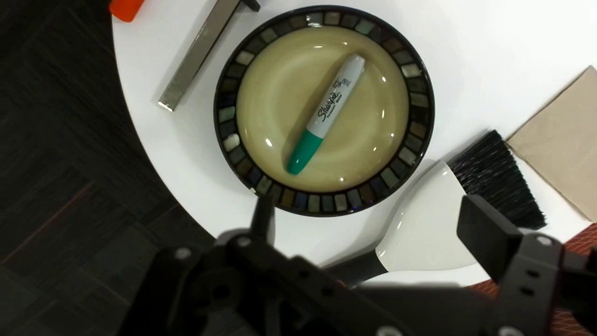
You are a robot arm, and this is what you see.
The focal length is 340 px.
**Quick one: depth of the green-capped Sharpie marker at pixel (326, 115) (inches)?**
13.5 in

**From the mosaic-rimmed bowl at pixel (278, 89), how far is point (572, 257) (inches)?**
11.0 in

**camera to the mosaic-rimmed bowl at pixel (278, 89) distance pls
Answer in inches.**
13.5 in

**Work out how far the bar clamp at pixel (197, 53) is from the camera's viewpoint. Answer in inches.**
12.9 in

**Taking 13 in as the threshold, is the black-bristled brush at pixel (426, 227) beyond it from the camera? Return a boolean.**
True

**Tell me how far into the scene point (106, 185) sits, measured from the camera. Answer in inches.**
47.3 in

